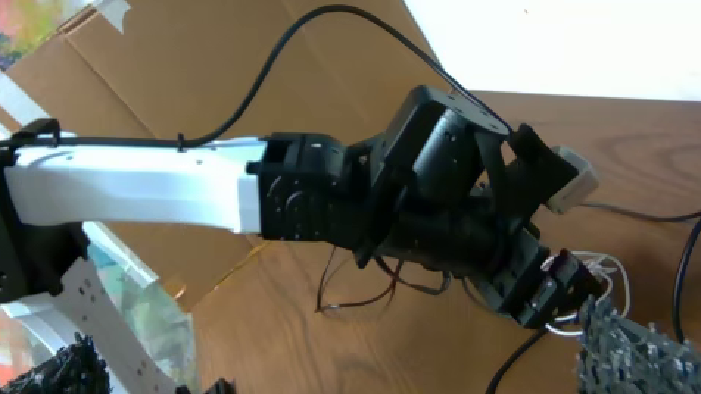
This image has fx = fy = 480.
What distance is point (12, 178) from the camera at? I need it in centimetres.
30.8 cm.
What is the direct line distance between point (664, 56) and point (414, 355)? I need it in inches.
19.4 in.
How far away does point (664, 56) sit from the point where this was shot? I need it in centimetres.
62.5 cm.
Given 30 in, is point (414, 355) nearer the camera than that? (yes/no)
Yes.
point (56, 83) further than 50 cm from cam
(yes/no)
Yes.
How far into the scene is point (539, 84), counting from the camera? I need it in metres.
0.871 m.
